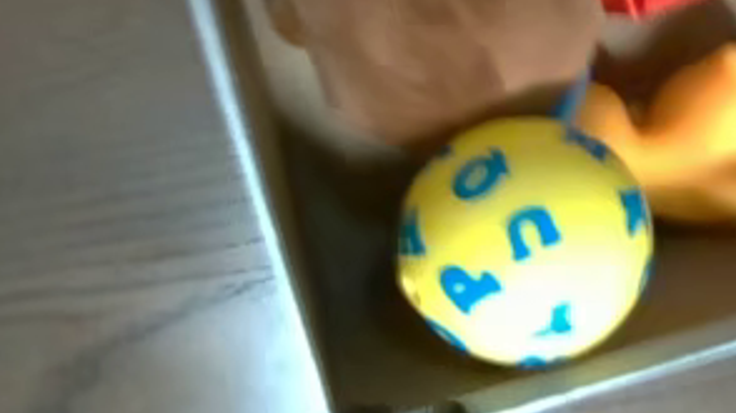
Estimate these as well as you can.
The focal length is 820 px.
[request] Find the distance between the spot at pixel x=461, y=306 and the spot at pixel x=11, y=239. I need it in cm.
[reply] 16.9 cm
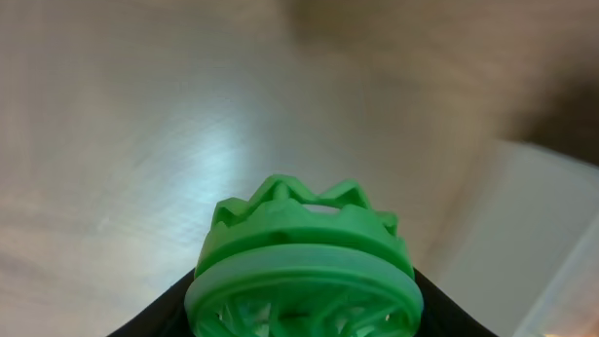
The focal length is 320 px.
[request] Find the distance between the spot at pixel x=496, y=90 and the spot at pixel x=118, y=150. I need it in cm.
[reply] 27.1 cm
